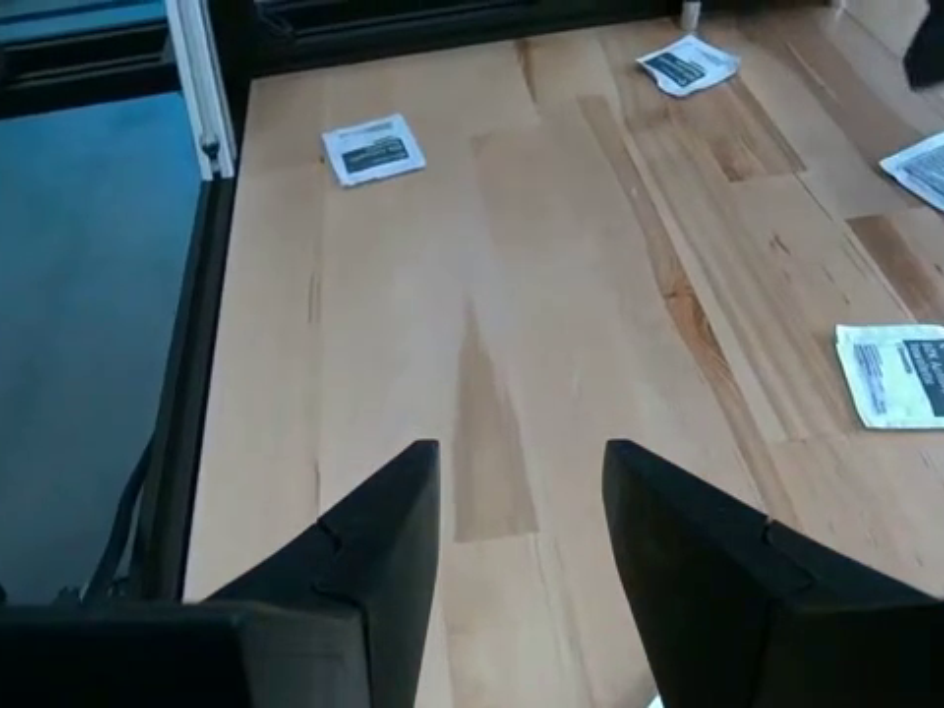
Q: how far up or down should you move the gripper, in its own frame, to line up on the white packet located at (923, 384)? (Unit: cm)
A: Down 4.5 centimeters
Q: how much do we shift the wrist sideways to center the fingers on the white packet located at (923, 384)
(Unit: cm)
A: Right 17.2 centimeters
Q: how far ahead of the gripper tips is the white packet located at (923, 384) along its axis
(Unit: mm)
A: 139 millimeters
